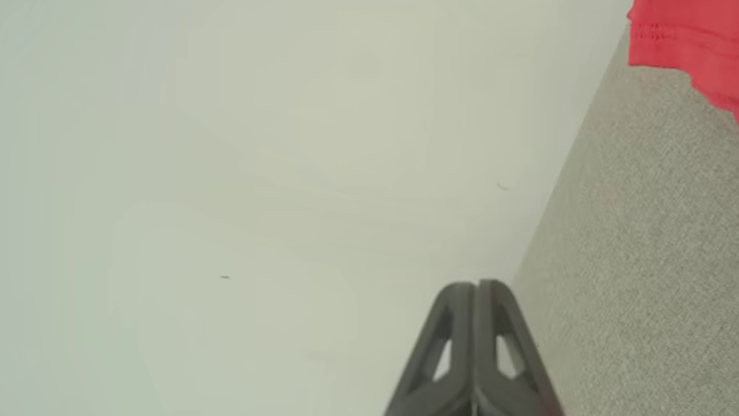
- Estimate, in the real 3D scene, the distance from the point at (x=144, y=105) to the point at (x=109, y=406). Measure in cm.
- 36.3 cm
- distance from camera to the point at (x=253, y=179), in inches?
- 24.7 in
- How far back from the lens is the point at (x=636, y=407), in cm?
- 23.7 cm
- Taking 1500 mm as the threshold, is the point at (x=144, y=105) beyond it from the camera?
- no
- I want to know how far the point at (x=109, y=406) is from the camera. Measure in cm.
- 75.5 cm
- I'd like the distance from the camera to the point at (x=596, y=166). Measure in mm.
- 368 mm
